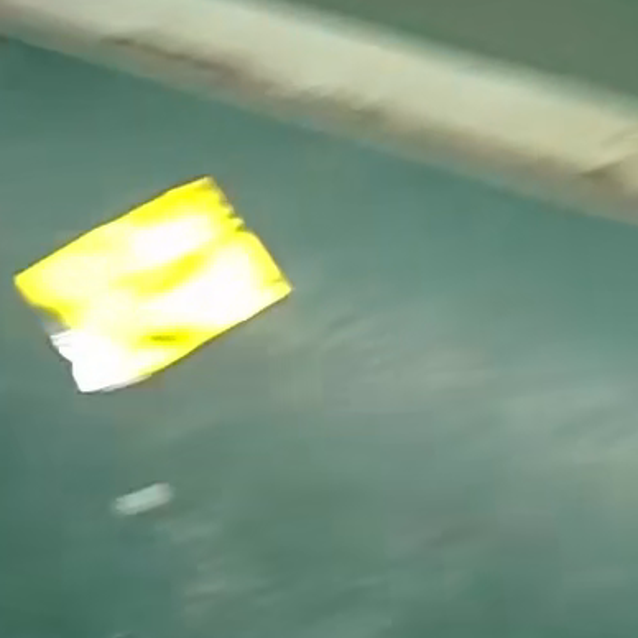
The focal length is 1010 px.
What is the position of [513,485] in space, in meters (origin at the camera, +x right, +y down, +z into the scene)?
(0.067, 0.059, 0.367)

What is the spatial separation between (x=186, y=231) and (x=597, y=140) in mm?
170

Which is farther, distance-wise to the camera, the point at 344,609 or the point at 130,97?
the point at 130,97

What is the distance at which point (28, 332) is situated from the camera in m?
0.38

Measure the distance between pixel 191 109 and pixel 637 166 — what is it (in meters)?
0.18

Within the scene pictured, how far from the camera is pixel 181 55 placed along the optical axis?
425 mm

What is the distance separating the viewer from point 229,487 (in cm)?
35.9

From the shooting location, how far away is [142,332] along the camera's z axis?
1.237ft

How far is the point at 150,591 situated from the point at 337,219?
15.8 cm

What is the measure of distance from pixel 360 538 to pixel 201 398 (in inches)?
2.99

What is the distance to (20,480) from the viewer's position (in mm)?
354

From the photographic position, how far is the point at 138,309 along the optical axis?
382 millimetres

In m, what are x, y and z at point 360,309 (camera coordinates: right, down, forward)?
(0.015, -0.003, 0.384)

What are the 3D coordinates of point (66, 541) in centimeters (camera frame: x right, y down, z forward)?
(-8.9, 7.8, 34.7)

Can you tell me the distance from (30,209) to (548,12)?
468 millimetres

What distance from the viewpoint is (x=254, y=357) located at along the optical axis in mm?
377

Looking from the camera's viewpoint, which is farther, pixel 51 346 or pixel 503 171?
pixel 503 171

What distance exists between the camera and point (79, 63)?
0.42 meters

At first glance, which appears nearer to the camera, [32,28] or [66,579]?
[66,579]

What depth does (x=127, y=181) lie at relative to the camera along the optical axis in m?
0.40

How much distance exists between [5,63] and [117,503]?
192 mm
